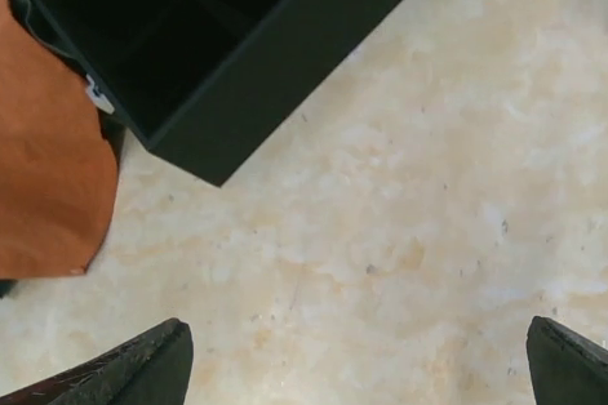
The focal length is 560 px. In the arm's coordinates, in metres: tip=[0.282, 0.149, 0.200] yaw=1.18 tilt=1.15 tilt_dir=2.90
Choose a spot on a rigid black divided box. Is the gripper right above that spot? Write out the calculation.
Rigid black divided box: pixel (208, 25)
Where the gripper would land: (468, 365)
Offset right in the picture ≈ -0.148 m
Offset up in the picture ≈ 0.213 m
Picture right, in the arm's axes = (cos(yaw), sin(yaw)) = (cos(1.18), sin(1.18)) = (0.381, 0.925)
Picture up, in the arm's axes = (-sin(yaw), cos(yaw)) = (-0.925, 0.381)
Move = offset right · picture right + offset up · picture up = -0.148 · (0.381, 0.925) + 0.213 · (-0.925, 0.381) = (-0.253, -0.056) m
Target = tip + move = (0.282, 0.149) + (-0.253, -0.056) = (0.029, 0.093) m
Distance to move = √((-0.253)² + (-0.056)²) = 0.259 m
Lined up (within 0.02 m)? 0.259 ≥ 0.02, so no
